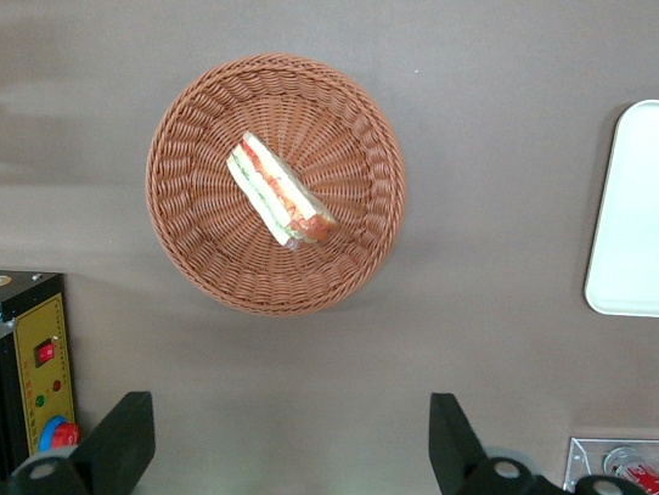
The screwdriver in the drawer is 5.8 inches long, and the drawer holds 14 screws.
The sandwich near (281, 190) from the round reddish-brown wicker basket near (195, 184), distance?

5.7 inches.

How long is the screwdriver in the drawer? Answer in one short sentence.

The screwdriver is 5.8 inches long.

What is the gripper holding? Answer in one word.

Nothing

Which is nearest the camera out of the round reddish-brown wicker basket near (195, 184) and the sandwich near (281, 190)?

The sandwich.

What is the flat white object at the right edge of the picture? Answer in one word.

Tray

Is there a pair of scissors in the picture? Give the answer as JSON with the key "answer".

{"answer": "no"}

